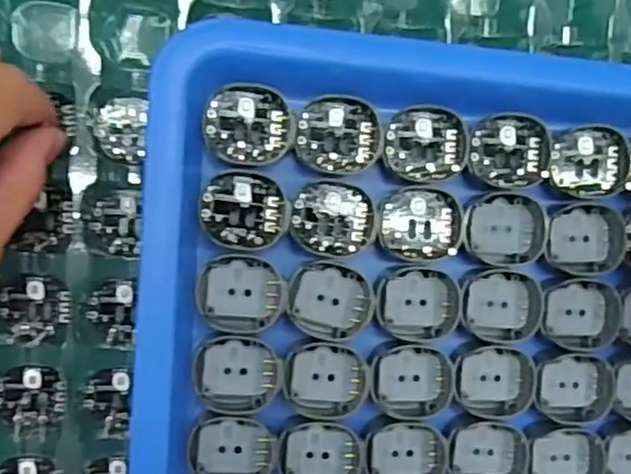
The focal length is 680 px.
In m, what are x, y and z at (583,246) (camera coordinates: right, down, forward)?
(0.095, 0.004, 0.246)

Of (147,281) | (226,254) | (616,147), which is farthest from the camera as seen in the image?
(616,147)

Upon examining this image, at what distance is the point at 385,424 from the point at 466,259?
0.063 m

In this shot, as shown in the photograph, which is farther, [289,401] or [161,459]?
[289,401]

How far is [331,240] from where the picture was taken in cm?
22.6

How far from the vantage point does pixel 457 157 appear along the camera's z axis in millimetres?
234

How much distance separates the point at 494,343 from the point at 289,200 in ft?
0.288

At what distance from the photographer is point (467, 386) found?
236 millimetres

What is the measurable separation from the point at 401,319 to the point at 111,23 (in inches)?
5.73

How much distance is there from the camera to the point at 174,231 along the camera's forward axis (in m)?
0.202

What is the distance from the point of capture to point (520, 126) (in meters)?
0.237

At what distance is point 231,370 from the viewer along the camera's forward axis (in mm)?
221

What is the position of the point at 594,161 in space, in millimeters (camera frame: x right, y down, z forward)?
(97, -26, 243)

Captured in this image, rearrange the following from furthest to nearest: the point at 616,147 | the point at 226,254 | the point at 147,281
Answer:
the point at 616,147, the point at 226,254, the point at 147,281

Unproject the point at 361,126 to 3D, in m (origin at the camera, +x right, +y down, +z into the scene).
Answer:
(0.015, -0.035, 0.227)

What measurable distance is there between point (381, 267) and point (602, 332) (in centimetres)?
8.5

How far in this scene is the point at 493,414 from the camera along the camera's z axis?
0.782 ft

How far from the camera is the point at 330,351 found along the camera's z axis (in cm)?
22.7

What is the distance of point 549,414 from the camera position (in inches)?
9.51

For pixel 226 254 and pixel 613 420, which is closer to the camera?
pixel 226 254

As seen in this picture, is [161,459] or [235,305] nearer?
[161,459]

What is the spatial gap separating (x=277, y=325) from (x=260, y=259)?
2.3 centimetres

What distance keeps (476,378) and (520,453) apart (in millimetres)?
32
